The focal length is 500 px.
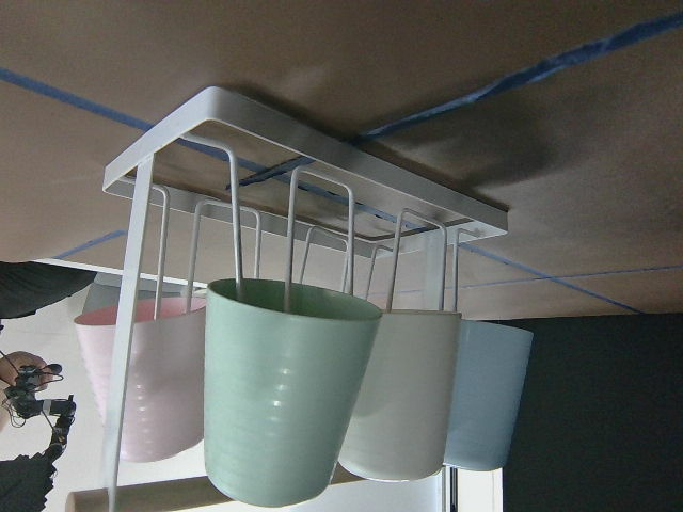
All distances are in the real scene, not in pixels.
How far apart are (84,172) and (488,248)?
0.33 meters

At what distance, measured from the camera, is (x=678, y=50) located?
155mm

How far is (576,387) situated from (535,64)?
868mm

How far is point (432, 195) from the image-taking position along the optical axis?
273 mm

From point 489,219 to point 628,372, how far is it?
2.310ft

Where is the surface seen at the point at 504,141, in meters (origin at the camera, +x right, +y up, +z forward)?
(0.075, 0.054, 0.229)

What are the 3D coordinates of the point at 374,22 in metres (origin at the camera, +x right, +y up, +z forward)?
(0.009, 0.069, 0.145)

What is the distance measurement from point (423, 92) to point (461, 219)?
17.3 centimetres

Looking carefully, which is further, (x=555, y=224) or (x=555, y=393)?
(x=555, y=393)

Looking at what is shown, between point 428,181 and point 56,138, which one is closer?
point 56,138

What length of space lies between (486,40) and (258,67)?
7.5 centimetres

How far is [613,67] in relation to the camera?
166 mm

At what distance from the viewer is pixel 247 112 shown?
0.602ft

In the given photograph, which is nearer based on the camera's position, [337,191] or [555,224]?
[337,191]

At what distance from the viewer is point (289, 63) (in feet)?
0.55

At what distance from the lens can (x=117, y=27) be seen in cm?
14.7

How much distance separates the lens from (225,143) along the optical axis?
0.23 meters

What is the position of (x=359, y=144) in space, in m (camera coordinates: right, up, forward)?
(0.008, 0.054, 0.233)

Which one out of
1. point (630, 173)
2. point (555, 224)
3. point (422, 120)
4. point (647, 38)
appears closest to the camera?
point (647, 38)

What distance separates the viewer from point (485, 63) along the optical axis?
0.541ft

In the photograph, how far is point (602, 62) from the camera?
0.16 m

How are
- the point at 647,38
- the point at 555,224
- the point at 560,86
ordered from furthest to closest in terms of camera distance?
the point at 555,224, the point at 560,86, the point at 647,38

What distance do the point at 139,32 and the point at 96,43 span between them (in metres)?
0.02
